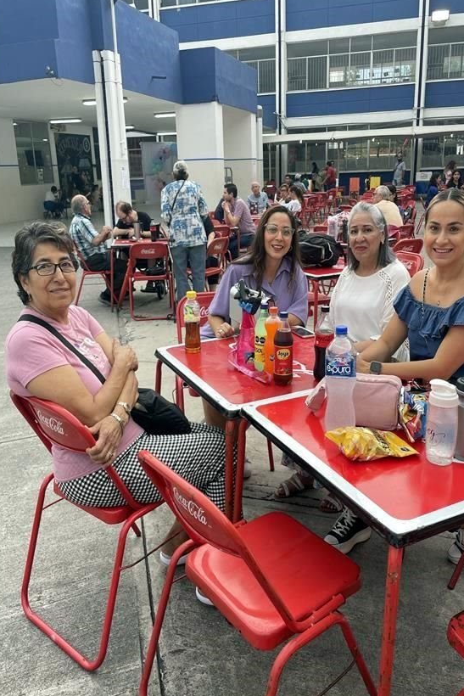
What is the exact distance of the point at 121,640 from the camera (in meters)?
1.92

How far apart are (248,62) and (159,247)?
21348 millimetres

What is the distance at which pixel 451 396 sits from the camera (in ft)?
4.73

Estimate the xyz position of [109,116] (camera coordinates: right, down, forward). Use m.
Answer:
(-2.11, -4.00, 9.80)

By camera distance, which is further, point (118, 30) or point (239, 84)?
point (239, 84)

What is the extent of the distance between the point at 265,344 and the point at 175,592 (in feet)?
3.32

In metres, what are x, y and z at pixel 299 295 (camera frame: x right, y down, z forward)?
(0.35, -0.27, 2.96)

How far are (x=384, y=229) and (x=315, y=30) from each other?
77.0 feet

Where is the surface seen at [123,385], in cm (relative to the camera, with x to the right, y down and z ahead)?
(-40, 14, 207)

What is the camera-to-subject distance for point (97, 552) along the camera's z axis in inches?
93.5

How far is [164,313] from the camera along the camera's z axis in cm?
647

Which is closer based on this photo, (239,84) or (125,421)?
(125,421)

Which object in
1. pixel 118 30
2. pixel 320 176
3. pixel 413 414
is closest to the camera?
pixel 413 414

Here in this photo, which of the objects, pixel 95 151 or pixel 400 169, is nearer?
pixel 400 169

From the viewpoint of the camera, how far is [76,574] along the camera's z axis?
7.39 ft

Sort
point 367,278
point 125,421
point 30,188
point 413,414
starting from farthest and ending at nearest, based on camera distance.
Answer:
point 30,188, point 367,278, point 125,421, point 413,414

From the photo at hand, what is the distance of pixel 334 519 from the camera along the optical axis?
2.53 metres

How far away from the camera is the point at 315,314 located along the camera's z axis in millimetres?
5041

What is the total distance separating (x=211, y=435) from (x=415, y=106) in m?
24.0

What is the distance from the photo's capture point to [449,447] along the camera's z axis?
1.48 metres

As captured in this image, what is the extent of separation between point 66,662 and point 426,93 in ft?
82.7

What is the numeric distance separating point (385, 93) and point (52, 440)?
24.8m

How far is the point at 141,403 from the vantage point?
7.17ft
